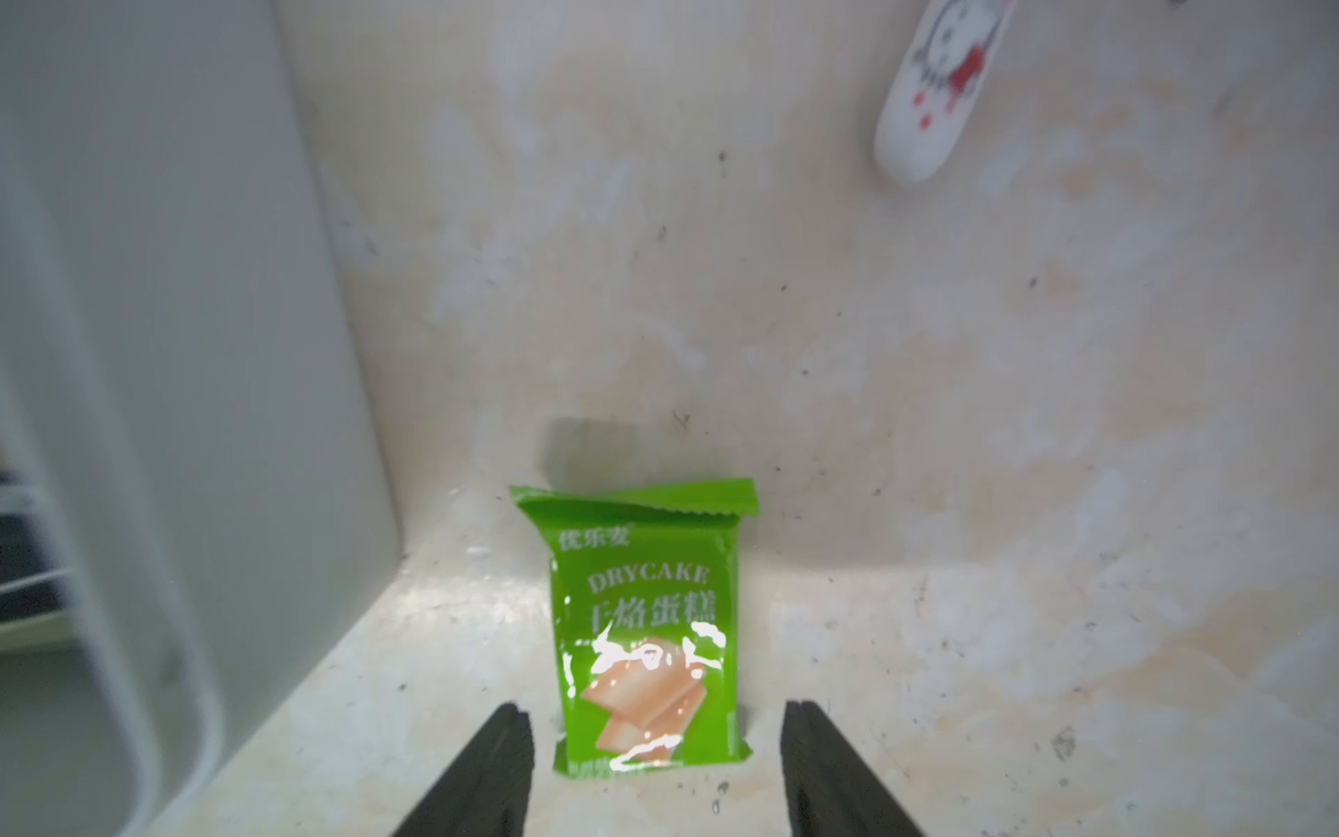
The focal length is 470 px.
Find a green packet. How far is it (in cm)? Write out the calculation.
Position in the image: (644, 565)
Endpoints: (634, 490), (644, 771)
Span in the image = √((644 − 634)² + (771 − 490)²) = 281 px
True span ≈ 6.5 cm
Distance from the camera = focal length × true span ÷ span in the image = 470 × 6.5 ÷ 281 = 10.9 cm
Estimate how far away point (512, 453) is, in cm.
10.9
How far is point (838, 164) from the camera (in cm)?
9.7
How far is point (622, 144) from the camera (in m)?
0.094
